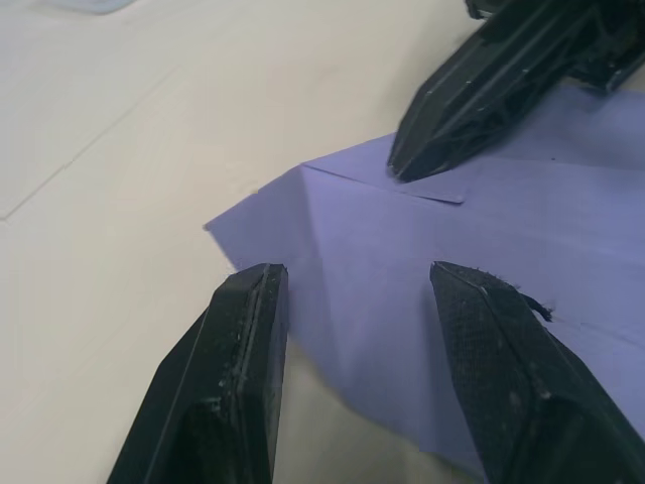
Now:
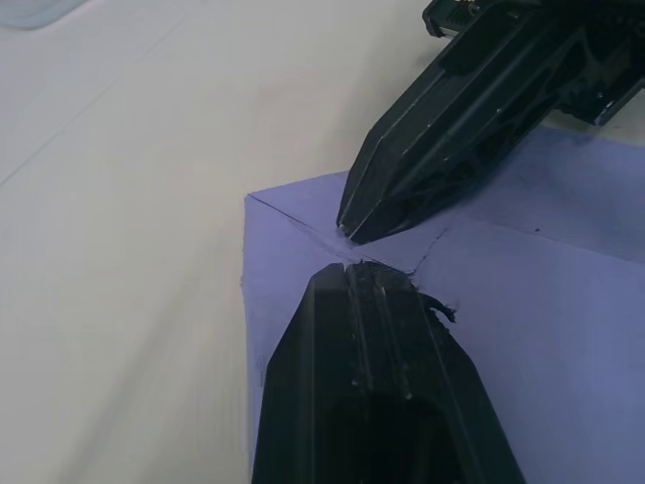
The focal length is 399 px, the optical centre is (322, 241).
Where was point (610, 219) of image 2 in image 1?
[614, 167]
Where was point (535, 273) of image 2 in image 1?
[548, 206]
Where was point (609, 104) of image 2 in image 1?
[618, 71]
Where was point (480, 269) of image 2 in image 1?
[503, 203]
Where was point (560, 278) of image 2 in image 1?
[569, 210]
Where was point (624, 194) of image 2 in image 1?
[628, 147]
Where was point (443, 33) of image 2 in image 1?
[481, 15]
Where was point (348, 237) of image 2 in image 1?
[396, 175]
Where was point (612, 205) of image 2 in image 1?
[617, 156]
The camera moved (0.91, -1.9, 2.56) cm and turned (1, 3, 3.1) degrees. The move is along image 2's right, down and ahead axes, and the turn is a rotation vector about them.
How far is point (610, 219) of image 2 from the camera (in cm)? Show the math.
Match in image 1: (614, 167)
Lens distortion: small
Without the rotation = (614, 167) rotated by (-1, -3, -3.1) degrees = (578, 162)
Shift in y = 162 - 219 = -57 px
Pixels from centre = 162 - 241 = -79 px
Depth = (focal length * move down - pixels from centre * move ahead) / shift = (399 * (-1.9) - (-79) * 2.56) / (-57) = (-758.1 - (-202.24)) / (-57) = -555.86 / (-57) = 9.8 cm
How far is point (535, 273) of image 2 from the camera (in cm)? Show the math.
Match in image 1: (548, 206)
Lens distortion: small
Without the rotation = (548, 206) rotated by (-1, -3, -3.1) degrees = (519, 203)
Shift in y = 203 - 273 = -70 px
Pixels from centre = 203 - 241 = -38 px
Depth = (focal length * move down - pixels from centre * move ahead) / shift = (399 * (-1.9) - (-38) * 2.56) / (-70) = (-758.1 - (-97.28)) / (-70) = -660.82 / (-70) = 9.4 cm
